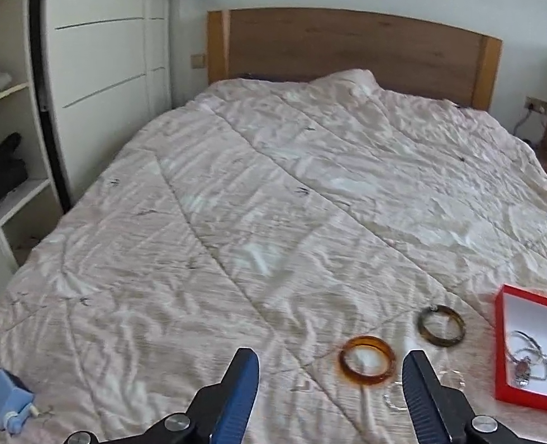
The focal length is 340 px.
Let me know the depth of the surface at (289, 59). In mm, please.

1681 millimetres

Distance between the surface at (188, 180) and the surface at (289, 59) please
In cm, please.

114.6 centimetres

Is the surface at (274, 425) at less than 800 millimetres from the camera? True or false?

true

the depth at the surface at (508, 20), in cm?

133.1 centimetres

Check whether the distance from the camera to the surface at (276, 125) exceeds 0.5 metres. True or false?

true

